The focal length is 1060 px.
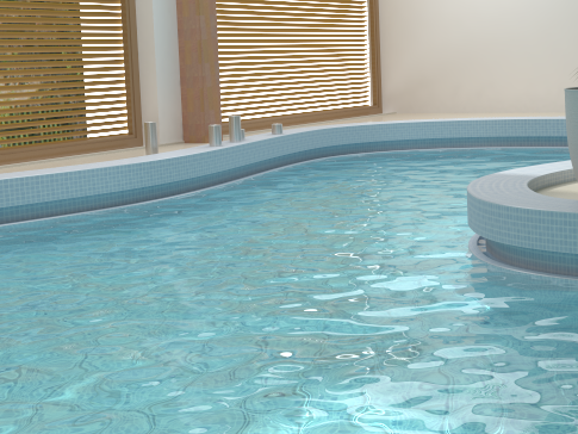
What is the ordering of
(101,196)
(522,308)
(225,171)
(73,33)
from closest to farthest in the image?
(522,308) < (101,196) < (225,171) < (73,33)

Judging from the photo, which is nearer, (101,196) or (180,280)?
(180,280)

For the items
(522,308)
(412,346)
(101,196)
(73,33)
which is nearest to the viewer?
(412,346)

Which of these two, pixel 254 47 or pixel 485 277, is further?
pixel 254 47

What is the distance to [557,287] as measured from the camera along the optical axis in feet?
16.1

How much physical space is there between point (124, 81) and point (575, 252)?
7.22 meters

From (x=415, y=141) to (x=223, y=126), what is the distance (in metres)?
2.25

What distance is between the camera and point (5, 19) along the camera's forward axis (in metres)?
9.95

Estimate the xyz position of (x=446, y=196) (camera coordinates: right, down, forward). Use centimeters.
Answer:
(123, -16, 823)

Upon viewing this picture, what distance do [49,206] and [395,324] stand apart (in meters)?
4.36

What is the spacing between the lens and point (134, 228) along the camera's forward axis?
7.37 meters

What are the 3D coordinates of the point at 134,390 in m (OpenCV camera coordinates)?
(-0.52, 0.59, 3.74)

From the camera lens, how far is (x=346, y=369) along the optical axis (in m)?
3.83

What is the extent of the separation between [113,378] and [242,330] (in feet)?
2.33

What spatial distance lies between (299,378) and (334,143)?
820 centimetres

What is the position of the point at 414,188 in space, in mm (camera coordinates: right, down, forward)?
(1042, -232, 8763)

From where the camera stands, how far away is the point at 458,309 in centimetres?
460

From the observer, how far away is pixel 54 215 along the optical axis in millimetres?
8152

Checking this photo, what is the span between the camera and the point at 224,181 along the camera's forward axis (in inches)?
389

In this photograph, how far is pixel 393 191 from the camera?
8.67 metres

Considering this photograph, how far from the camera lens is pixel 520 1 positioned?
560 inches

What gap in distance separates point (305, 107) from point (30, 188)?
6870 mm

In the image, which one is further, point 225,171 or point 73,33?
point 73,33
